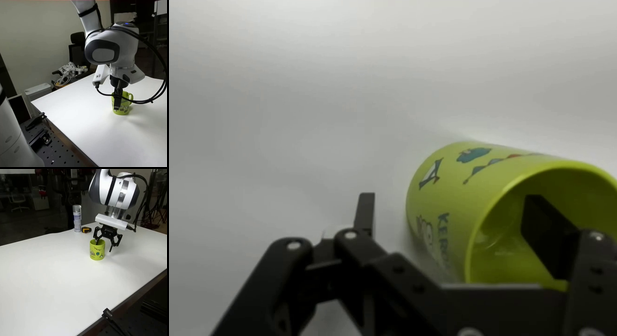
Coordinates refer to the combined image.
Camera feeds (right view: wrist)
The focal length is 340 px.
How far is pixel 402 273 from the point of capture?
9.3cm

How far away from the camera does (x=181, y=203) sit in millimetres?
197

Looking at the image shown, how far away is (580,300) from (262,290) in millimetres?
80

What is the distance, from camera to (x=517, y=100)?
9.31 inches

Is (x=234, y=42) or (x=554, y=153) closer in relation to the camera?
(x=234, y=42)

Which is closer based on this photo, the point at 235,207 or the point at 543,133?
the point at 235,207

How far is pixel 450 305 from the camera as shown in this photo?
0.257ft

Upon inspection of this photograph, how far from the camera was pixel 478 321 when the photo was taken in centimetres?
7.5

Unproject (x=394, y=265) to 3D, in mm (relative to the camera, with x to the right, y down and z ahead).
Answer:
(0, 27, 96)

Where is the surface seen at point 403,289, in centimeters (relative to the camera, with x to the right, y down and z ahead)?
(0.3, 3.1, 8.6)

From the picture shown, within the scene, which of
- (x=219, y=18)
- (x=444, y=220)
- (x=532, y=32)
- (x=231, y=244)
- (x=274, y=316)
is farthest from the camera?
(x=532, y=32)

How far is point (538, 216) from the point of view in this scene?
0.148m

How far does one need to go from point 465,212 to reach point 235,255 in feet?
0.477

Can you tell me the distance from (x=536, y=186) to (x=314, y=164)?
5.29 inches

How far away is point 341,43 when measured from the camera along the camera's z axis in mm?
202

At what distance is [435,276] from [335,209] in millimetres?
88

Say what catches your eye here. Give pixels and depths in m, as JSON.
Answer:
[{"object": "mug", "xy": [457, 186], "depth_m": 0.167}]

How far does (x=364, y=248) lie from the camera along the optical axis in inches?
4.44
